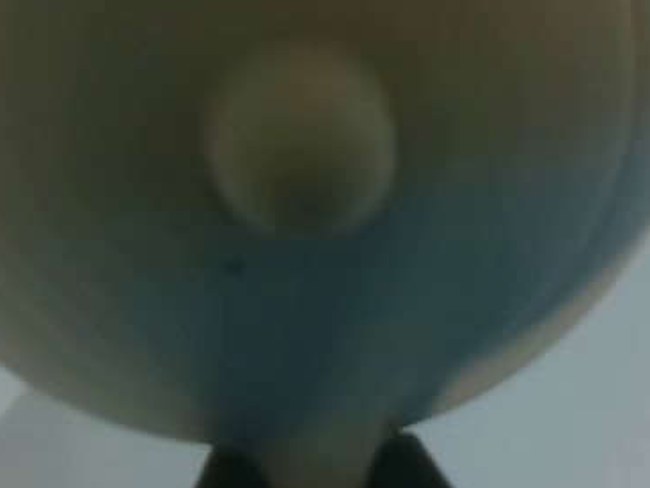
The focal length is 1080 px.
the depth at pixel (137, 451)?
It's roughly 60.7 centimeters from the lens.
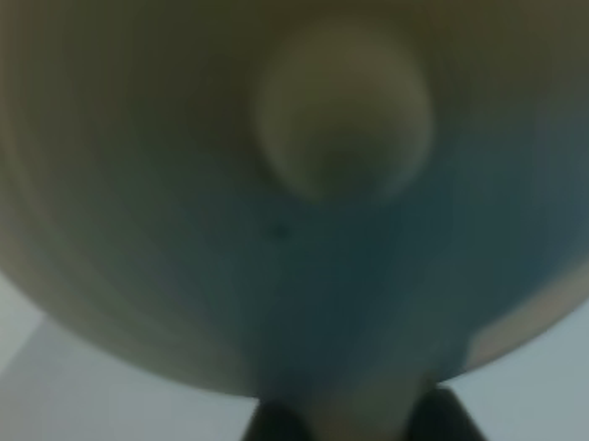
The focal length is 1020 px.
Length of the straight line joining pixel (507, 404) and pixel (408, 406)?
That's roughly 38.7 centimeters.
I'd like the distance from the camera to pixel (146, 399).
Approximately 62.1 centimeters.
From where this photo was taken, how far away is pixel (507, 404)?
Somewhere near 48.1 centimeters.
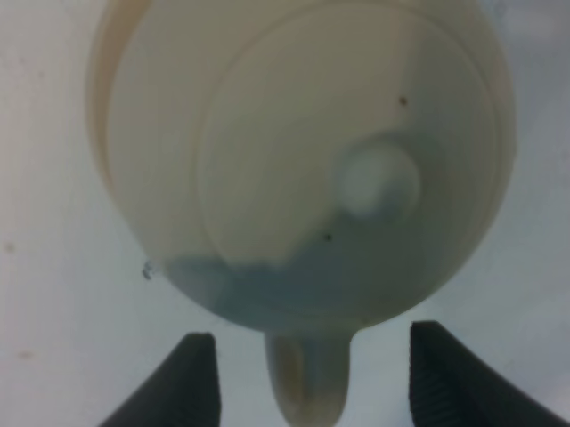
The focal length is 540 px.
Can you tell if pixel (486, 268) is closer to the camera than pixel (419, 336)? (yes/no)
No.
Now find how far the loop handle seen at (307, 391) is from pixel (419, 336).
That's roughly 8.1 centimeters.
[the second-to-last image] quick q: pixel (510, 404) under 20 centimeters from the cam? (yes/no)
No.
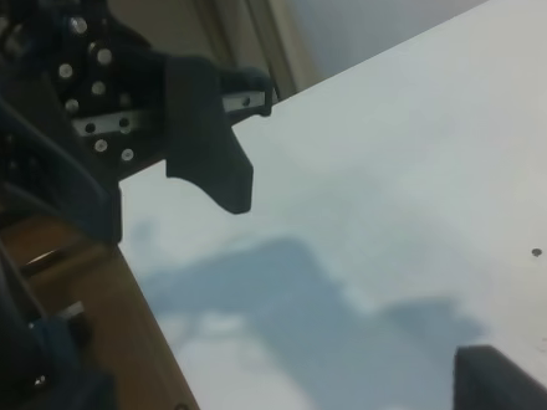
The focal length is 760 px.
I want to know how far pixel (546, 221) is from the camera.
That's 55.6 centimeters.
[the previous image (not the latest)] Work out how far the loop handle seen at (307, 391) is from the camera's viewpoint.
Approximately 17.9 centimeters.
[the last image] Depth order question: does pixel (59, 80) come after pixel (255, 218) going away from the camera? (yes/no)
No.
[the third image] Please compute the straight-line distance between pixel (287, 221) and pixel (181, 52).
Looks like 5.2 centimeters.
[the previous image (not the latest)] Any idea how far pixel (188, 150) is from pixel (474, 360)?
Somewhere around 8.4 centimeters.
